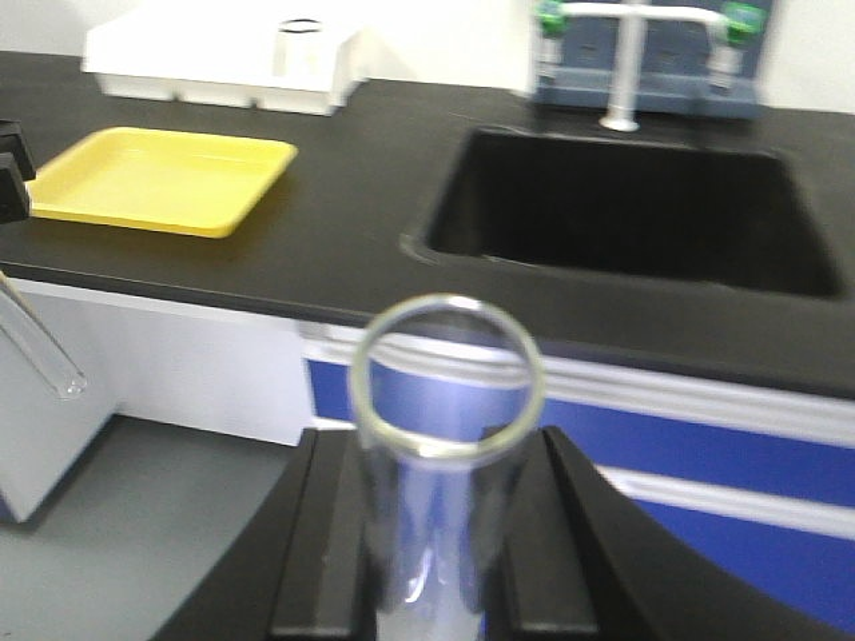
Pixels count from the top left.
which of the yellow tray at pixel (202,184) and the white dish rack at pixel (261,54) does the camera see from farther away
The white dish rack.
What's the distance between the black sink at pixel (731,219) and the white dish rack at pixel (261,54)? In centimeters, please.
87.7 cm.
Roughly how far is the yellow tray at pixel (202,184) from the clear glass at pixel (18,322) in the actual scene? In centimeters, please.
74.9 cm.
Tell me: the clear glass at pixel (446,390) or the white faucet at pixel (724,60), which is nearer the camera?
The clear glass.
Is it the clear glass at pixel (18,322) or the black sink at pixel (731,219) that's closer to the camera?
The clear glass.
